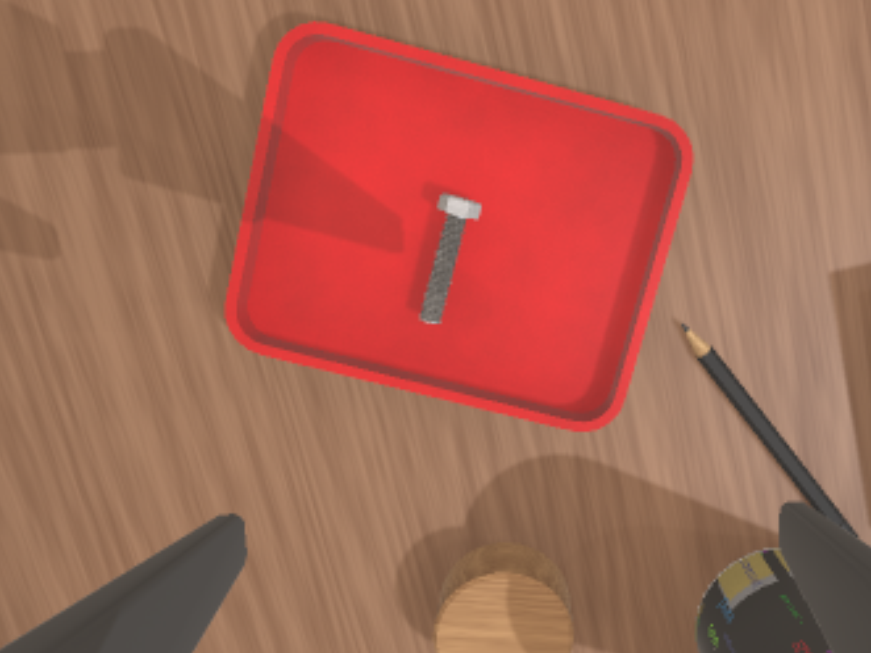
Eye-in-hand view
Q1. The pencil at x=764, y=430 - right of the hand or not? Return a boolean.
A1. True

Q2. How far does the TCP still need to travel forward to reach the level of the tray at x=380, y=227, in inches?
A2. 4.7

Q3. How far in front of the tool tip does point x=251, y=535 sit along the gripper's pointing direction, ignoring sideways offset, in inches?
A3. 4.7

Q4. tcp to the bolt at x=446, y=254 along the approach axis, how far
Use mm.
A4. 110

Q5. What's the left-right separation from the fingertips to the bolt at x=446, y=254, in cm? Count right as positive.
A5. -2.6

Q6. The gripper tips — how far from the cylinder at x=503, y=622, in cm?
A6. 13.2

